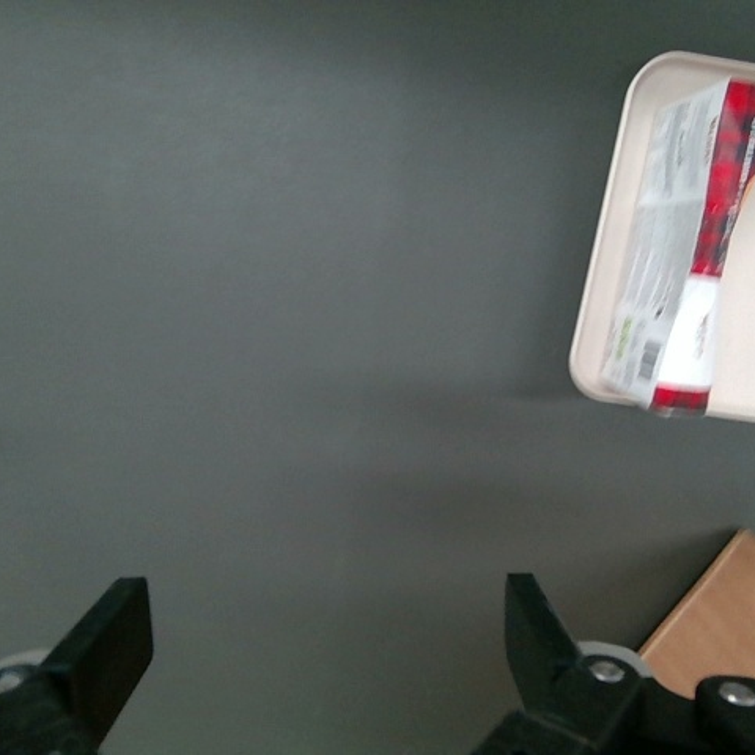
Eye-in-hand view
(1) Is the tool tip left of the red cookie box near <691, 244>?
Solution: Yes.
(2) How far must the jaws travel forward to reach the level of the red cookie box near <691, 244>, in metres? No need to be exact. Digits only.
Solution: 0.26
(3) wrist camera vertical offset from the gripper's centerline to the red cookie box near <691, 244>
Measure in metres. No need to be exact.
Solution: up: 0.10
